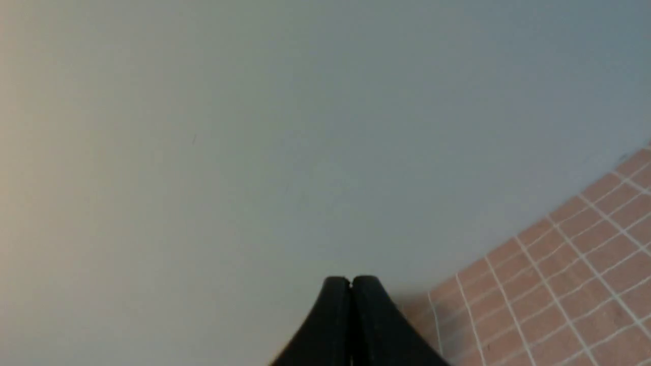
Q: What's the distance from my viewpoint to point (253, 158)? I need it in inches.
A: about 23.4 inches
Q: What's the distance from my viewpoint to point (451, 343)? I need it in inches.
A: about 23.4 inches
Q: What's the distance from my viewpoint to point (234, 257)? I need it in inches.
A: about 25.7 inches
